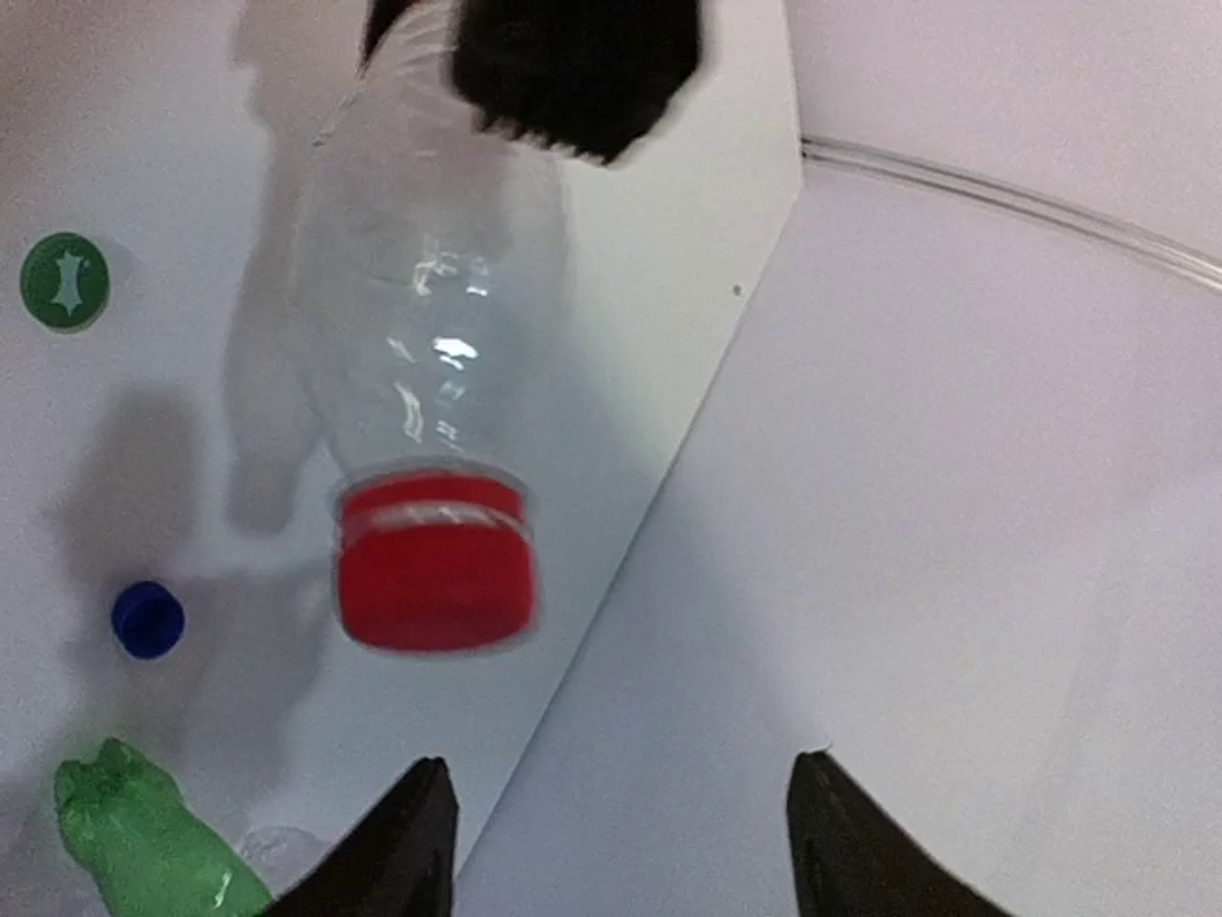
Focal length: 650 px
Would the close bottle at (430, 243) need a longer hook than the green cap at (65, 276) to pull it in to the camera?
No.
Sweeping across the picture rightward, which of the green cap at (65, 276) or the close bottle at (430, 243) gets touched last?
The close bottle.
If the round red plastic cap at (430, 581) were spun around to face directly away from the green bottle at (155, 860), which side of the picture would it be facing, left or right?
Right.
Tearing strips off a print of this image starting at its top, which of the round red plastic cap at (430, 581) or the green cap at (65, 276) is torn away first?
The green cap.
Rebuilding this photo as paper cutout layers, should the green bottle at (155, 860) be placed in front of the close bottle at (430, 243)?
No.
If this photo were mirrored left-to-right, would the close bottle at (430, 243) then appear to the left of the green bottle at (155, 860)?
Yes.
